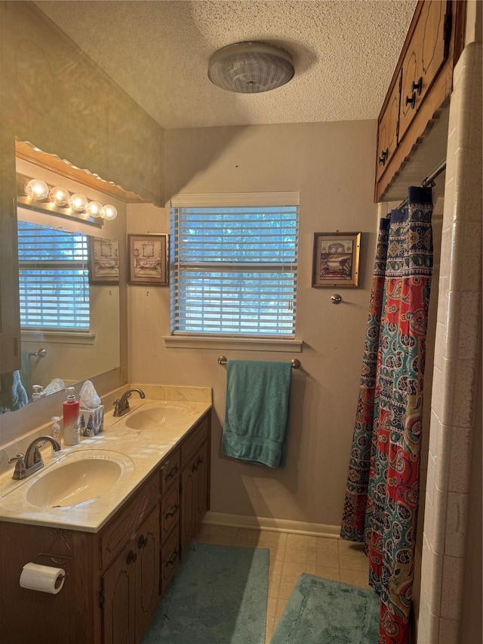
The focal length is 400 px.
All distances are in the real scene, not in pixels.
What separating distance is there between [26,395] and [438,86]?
1.87m

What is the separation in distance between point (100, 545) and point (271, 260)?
175 cm

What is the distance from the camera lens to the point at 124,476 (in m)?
1.58

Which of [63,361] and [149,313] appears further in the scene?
[149,313]

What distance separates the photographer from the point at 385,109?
2.03 meters

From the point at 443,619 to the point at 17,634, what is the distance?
1361 millimetres

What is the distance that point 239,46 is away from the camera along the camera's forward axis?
160 centimetres

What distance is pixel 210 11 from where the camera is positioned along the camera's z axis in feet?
4.62

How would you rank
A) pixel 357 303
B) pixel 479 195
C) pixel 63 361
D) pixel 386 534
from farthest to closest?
pixel 357 303
pixel 63 361
pixel 386 534
pixel 479 195

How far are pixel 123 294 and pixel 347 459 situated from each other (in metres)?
1.76

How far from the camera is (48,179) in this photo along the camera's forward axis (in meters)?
1.81

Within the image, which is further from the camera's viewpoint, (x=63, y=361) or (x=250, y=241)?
(x=250, y=241)

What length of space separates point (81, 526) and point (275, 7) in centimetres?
187

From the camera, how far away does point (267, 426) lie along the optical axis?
8.06ft

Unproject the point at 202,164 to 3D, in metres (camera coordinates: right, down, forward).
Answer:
(-0.24, -0.98, 2.48)

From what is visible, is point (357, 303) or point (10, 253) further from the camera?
point (357, 303)

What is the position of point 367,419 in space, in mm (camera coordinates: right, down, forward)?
(699, 542, 2201)

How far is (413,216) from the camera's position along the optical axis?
1.55m

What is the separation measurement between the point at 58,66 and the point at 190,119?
3.07 ft

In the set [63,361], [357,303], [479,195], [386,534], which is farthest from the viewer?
[357,303]

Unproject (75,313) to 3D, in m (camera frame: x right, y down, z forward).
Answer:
(-0.85, -0.04, 2.03)

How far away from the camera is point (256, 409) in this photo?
2.46 m

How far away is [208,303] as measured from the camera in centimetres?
258
